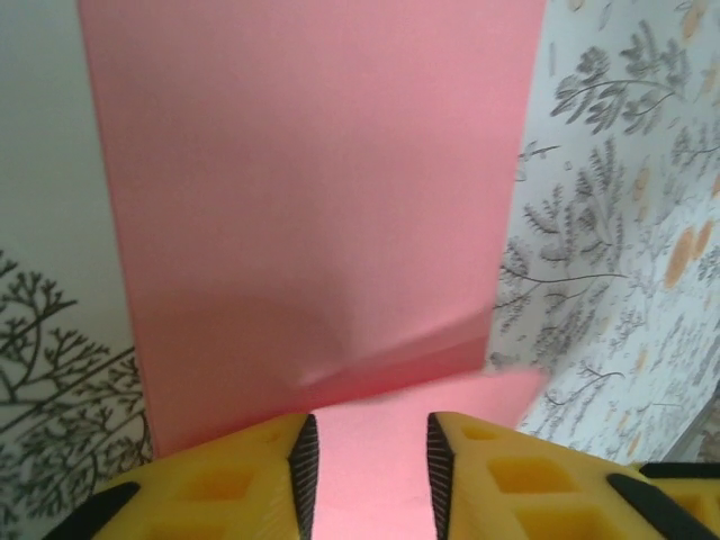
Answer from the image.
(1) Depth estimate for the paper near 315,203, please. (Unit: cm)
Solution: 8.4cm from the camera.
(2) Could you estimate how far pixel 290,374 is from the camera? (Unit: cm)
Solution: Roughly 9.3cm from the viewpoint.
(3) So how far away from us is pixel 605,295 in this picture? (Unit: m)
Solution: The camera is 0.198m from pixel 605,295.
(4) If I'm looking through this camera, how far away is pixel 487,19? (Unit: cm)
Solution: The depth is 9.8cm.
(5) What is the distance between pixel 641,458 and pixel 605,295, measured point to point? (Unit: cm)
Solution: About 27.1cm apart.
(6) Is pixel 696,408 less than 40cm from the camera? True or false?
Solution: False
